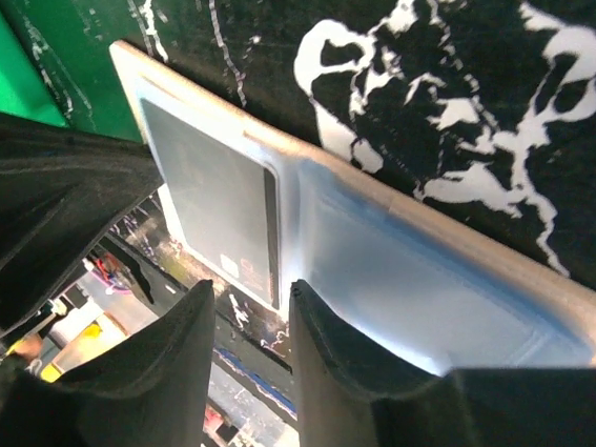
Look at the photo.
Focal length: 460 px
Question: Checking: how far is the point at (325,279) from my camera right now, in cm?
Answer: 14.0 cm from the camera.

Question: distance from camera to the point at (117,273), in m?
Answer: I'd say 0.427 m.

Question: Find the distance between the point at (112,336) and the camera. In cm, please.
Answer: Close to 85.9 cm.

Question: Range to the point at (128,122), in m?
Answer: I'd estimate 0.177 m.

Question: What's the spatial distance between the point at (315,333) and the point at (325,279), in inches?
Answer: Best guess: 1.8 in.

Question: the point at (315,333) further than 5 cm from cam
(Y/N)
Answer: Y

